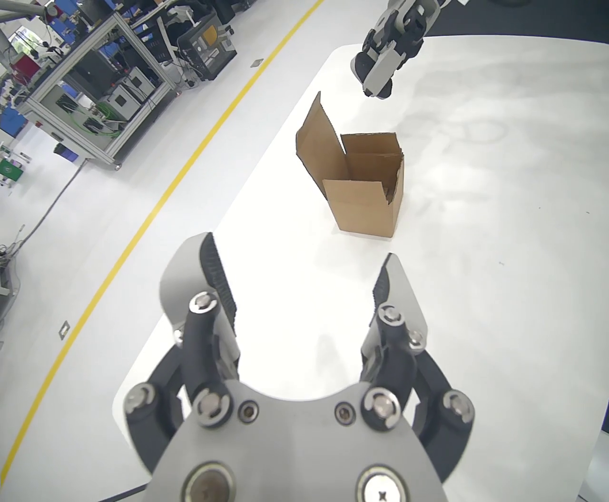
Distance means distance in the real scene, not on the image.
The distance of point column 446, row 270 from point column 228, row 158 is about 1.72 metres.
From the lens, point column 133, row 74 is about 2.17 metres away.
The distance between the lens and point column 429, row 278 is 0.29 metres.
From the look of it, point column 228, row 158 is 1.68 metres from the camera.
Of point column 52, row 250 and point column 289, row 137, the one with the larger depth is point column 52, row 250.
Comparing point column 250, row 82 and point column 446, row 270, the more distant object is point column 250, row 82.
